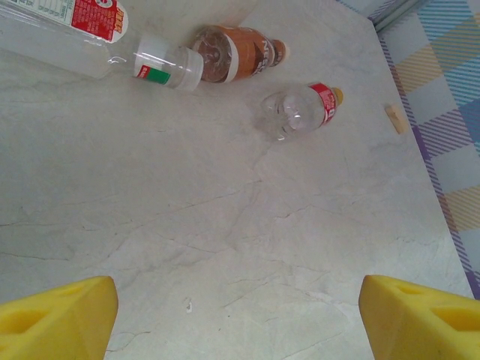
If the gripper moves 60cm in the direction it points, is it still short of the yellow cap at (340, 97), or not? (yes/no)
No.

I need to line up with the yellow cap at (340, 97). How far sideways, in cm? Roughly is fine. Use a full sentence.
The off-center distance of the yellow cap at (340, 97) from the gripper centerline is 15cm to the right.

